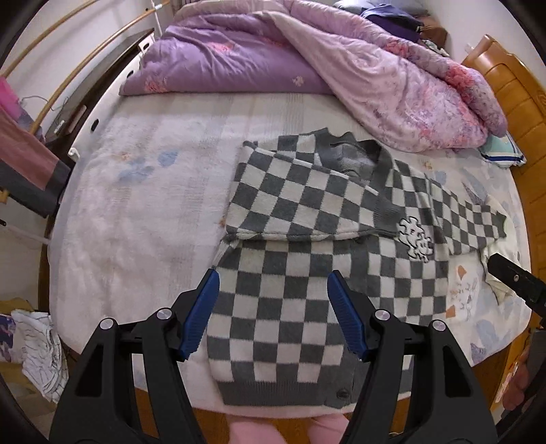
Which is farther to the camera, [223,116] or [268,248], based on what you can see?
[223,116]

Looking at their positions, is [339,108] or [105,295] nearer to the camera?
[105,295]

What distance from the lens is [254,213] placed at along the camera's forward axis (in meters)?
0.44

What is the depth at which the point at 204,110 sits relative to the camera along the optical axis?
0.56 m

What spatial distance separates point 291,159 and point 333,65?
0.36m

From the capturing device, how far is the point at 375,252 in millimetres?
417

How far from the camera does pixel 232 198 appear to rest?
1.448 feet

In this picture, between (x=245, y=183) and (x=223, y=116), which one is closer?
(x=245, y=183)

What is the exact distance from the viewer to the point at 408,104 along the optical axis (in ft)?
1.63

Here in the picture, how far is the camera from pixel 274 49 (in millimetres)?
547

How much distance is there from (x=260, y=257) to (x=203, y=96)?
545 mm

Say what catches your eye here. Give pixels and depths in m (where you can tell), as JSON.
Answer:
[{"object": "grey-and-white checked cardigan", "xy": [307, 307], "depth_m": 0.384}, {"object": "wooden headboard", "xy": [512, 89]}]

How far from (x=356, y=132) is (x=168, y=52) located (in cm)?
74.9

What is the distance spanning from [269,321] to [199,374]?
0.656 feet

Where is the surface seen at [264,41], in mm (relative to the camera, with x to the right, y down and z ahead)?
(-32, -652, 566)

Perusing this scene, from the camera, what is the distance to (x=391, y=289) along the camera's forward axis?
393mm

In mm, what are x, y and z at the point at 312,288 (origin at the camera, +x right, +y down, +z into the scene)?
(79, 138, 396)

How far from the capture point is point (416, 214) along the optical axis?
464 millimetres
